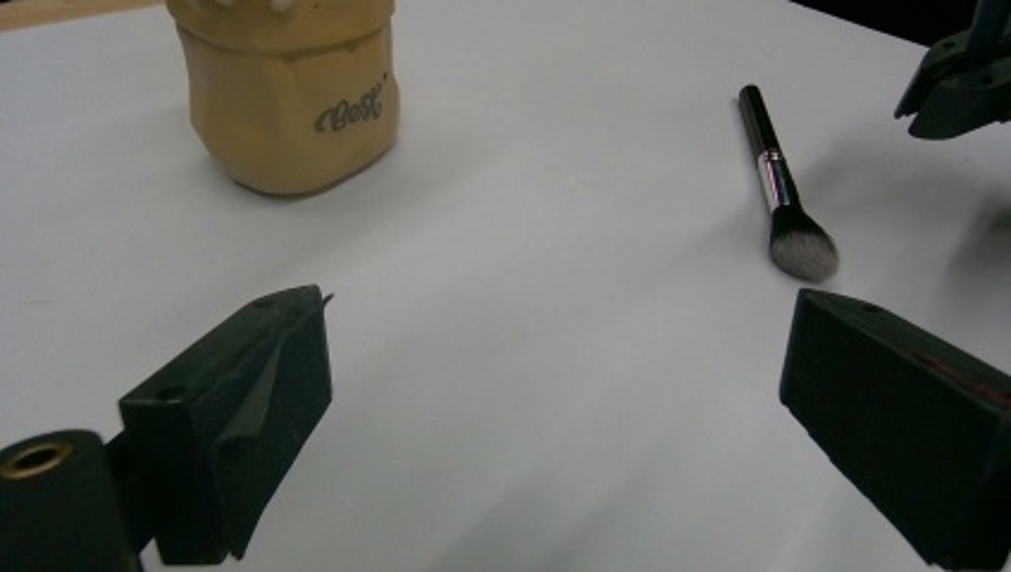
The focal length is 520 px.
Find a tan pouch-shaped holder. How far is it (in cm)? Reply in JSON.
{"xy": [292, 106], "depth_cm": 18.4}
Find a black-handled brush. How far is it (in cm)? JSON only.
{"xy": [780, 179], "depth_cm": 23.9}
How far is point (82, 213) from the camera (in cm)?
19.6
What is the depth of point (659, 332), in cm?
18.7
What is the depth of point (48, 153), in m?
0.217
